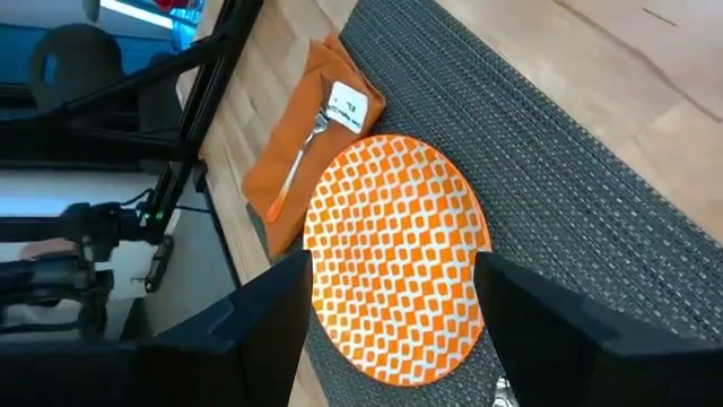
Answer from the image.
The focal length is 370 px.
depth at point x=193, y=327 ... 0.06 meters
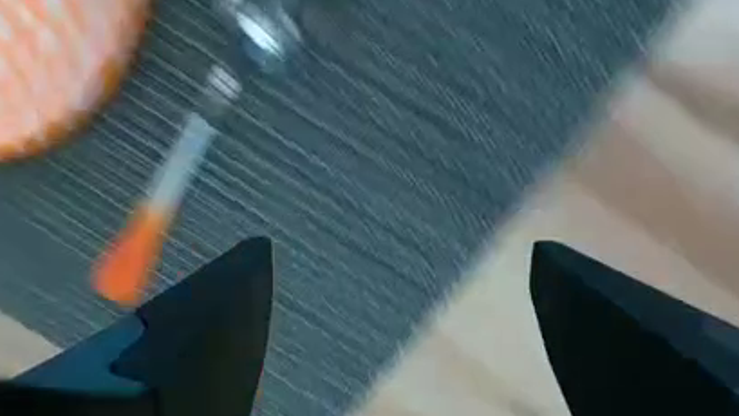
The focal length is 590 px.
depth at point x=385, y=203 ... 0.24 meters
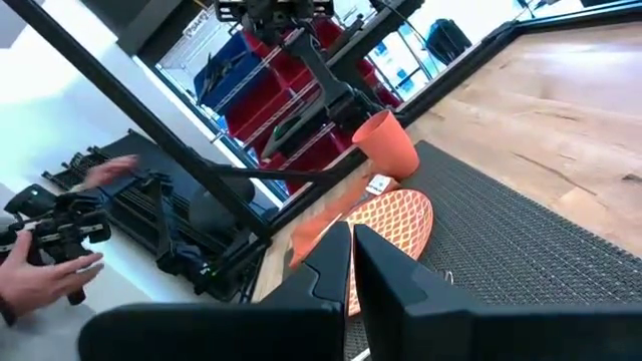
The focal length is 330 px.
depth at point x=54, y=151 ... 1.82 meters
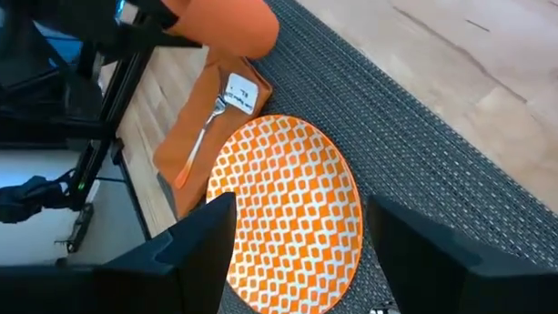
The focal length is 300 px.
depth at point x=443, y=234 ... 0.07 meters
